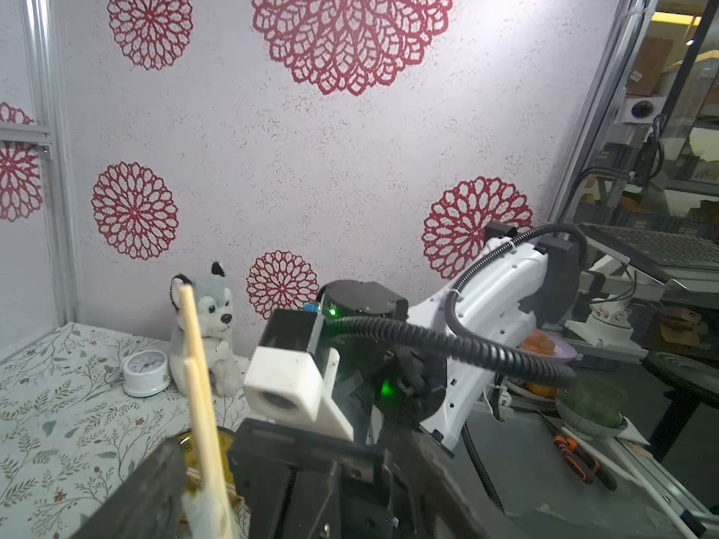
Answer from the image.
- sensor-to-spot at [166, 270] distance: 70.5cm
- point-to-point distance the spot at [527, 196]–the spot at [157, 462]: 73.0cm
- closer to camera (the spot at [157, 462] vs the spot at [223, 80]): The spot at [157, 462]
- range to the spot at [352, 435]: 19.4cm
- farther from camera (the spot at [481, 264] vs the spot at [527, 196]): The spot at [527, 196]
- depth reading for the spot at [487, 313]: 34.6cm
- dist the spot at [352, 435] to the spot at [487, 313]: 20.6cm
